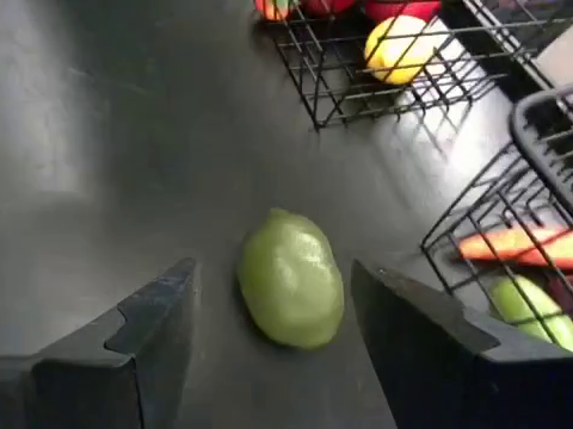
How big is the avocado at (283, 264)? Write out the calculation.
Physical span ≈ 7.4 cm
Opposite edges: (266, 216), (314, 348)
Span in pixels = √((314 − 266)² + (348 − 216)²) = 140 px
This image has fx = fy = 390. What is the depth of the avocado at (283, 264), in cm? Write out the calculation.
Depth = focal length × physical span ÷ span in pixels = 390 × 7.4 ÷ 140 = 20.6 cm
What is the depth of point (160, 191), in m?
0.258
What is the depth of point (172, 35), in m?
0.331
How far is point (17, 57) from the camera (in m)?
0.295
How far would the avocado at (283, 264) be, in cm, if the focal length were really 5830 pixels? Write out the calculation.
Depth = focal length × physical span ÷ span in pixels = 5830 × 7.4 ÷ 140 = 308.2 cm
